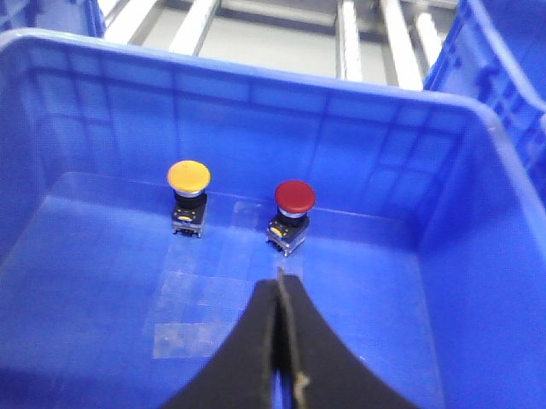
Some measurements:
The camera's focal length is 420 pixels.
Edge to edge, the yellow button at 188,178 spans 3.9 centimeters.
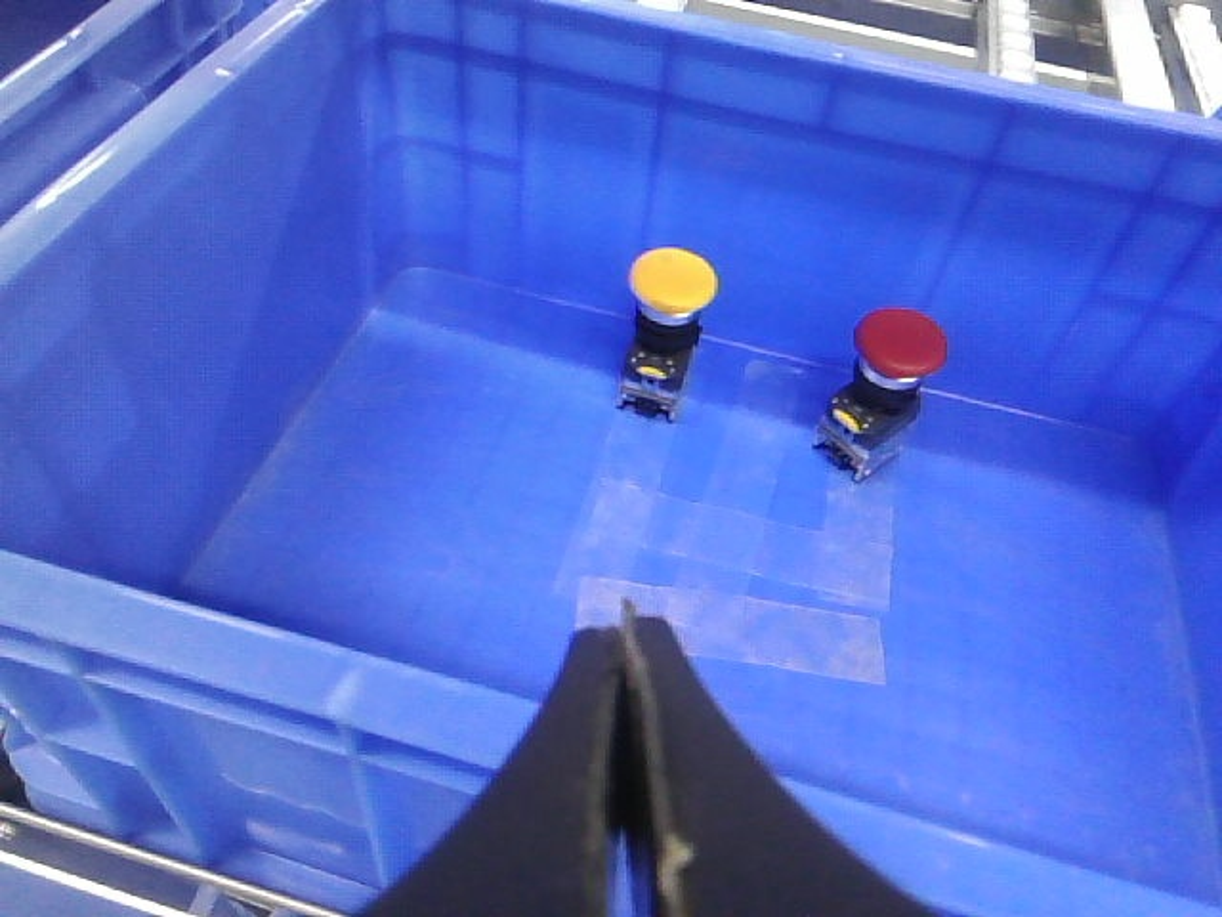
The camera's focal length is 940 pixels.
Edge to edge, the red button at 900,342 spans 3.8 centimeters.
